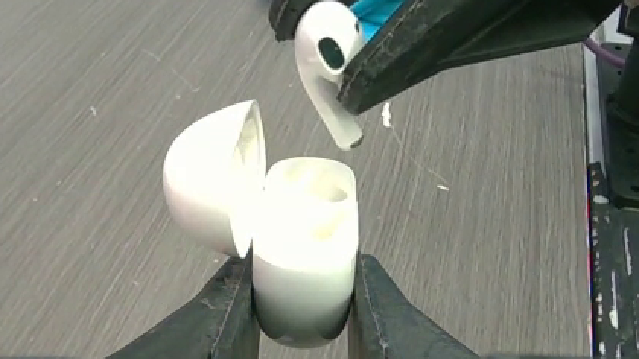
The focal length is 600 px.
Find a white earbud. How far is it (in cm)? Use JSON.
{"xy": [329, 37], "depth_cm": 10.8}
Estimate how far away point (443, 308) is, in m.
0.347
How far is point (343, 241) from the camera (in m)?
0.112
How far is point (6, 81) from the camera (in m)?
0.547
